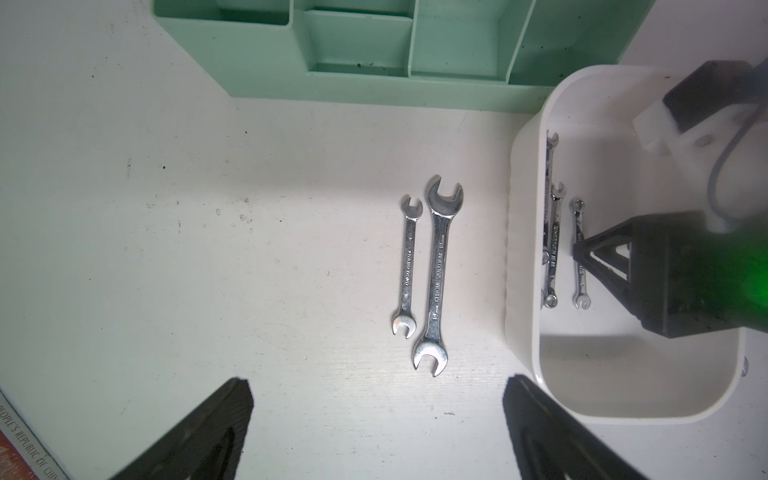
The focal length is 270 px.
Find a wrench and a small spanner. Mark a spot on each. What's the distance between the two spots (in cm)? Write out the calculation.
Wrench: pixel (444, 207), depth ~ 25.4 cm
Small spanner: pixel (558, 192), depth ~ 25.9 cm
Offset across the image ~ 11.2 cm
Depth offset = 25.9 - 25.4 = 0.5 cm
Distance = sqrt(offset across the image**2 + depth offset**2) = sqrt(11.2**2 + 0.5**2) = 11.2 cm
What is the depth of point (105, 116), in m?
0.24
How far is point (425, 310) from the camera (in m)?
0.26
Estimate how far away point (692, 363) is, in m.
0.22
